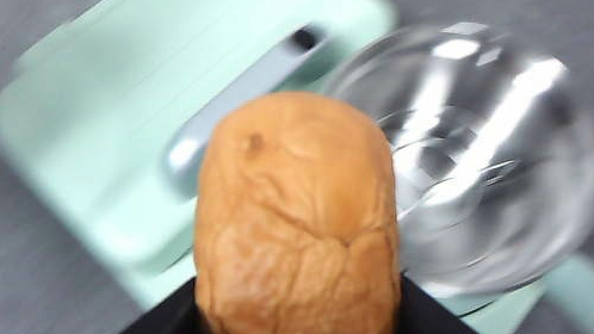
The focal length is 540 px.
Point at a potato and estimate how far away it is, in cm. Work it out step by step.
Pixel: (297, 276)
Edges: (197, 274), (398, 271)
Size in the image = sqrt((398 - 197)^2 + (274 - 271)^2) = 201 px
Actual size: about 4.2 cm
Depth = focal length * actual size / size in the image = 540 * 4.2 / 201 = 11.3 cm
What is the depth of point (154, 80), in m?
0.36
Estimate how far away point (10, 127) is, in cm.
35.3
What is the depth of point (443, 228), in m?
0.32
